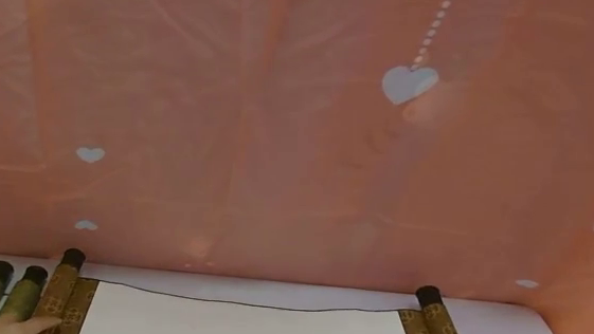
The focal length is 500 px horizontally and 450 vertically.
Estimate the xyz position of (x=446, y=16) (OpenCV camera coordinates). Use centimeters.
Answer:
(13.4, -15.2, 53.4)

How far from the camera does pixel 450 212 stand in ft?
2.302

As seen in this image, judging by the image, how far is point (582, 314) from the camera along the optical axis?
749 millimetres

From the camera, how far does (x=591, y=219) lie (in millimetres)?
663

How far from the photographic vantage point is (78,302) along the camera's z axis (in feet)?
1.957

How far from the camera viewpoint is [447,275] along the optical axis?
79.5 cm

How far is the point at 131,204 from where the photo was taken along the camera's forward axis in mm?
616

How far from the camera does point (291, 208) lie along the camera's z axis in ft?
2.165

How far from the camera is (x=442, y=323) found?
2.229 ft

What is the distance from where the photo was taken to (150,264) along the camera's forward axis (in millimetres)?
718

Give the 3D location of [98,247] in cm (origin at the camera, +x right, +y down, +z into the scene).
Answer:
(-28.7, 12.8, 68.3)

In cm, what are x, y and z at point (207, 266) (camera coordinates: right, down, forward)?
(-13.4, 16.7, 73.2)
